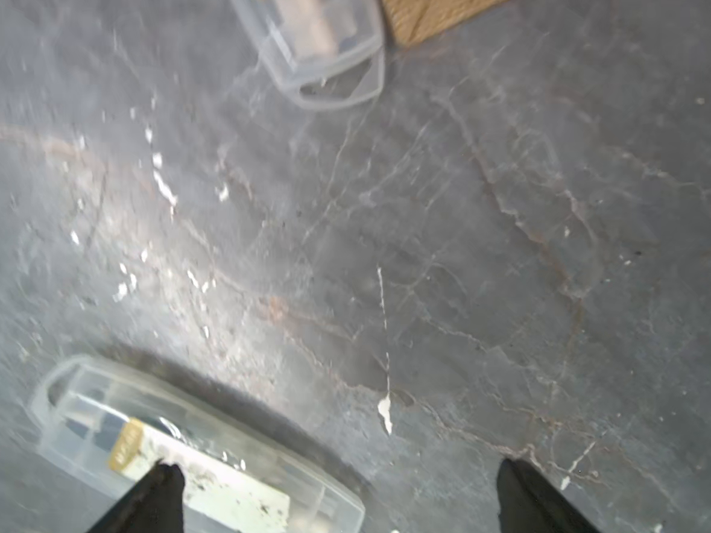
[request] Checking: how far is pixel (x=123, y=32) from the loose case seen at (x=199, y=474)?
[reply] 160 mm.
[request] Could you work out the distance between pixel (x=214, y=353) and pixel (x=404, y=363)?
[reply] 80 mm.
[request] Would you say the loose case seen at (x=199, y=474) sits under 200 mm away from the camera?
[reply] Yep.
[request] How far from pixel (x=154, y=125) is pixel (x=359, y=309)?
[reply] 105 mm.
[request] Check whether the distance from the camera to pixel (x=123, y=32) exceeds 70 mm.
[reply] Yep.
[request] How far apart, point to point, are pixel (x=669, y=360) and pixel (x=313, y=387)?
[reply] 150 mm.
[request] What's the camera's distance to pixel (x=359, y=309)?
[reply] 168 mm.
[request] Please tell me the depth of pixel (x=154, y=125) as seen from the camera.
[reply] 152 mm.
